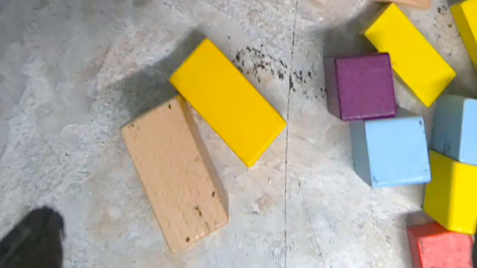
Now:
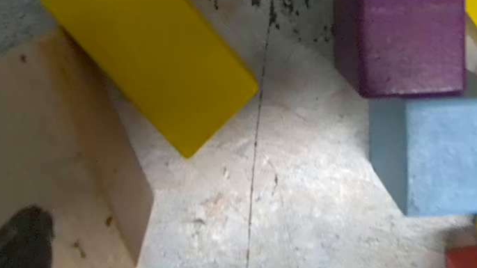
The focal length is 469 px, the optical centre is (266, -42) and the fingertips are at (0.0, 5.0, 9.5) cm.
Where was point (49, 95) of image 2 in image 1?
[182, 125]
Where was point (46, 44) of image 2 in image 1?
[177, 100]
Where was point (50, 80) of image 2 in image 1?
[182, 117]
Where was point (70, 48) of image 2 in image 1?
[185, 104]
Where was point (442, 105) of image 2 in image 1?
[384, 122]
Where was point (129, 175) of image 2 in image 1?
[218, 178]
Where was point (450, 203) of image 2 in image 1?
[395, 178]
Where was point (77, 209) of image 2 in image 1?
[197, 187]
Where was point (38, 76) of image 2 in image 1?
[177, 115]
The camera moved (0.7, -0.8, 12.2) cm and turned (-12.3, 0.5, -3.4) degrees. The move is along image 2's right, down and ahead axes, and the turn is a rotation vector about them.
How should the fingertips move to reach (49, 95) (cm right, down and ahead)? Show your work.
Same point in image 1: (182, 125)
Lens distortion: small
Without the rotation = (182, 125) rotated by (12.3, -0.5, 3.4) degrees = (176, 13)
Disparity in x = 176 - 49 = 127 px
Pixels from centre = 176 - 266 = -90 px
Depth = (focal length · move right - pixels from centre · move ahead) / disparity = (469 · 0.7 - (-90) · 12.2) / 127 = (328.3 - (-1098)) / 127 = 1426.3 / 127 = 11.2 cm
Right of the camera ≈ -5.2 cm
Down from the camera ≈ 3.1 cm
From the fingertips = (right, down, depth) - fingertips = (-5.2, 3.1, 11.2) - (0.0, 5.0, 9.5) = (-5.2, -1.9, 1.7) cm
Between the fingers? no
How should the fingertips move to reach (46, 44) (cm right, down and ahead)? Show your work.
Same point in image 1: (177, 100)
Lens distortion: small
Without the rotation = (177, 100) rotated by (12.3, -0.5, 3.4) degrees = (171, -10)
Disparity in x = 171 - 46 = 125 px
Pixels from centre = 171 - 266 = -95 px
Depth = (focal length · move right - pixels from centre · move ahead) / disparity = (469 · 0.7 - (-95) · 12.2) / 125 = (328.3 - (-1159)) / 125 = 1487.3 / 125 = 11.9 cm
Right of the camera ≈ -5.6 cm
Down from the camera ≈ 2.0 cm
From the fingertips = (right, down, depth) - fingertips = (-5.6, 2.0, 11.9) - (0.0, 5.0, 9.5) = (-5.6, -3.0, 2.4) cm
Between the fingers? no
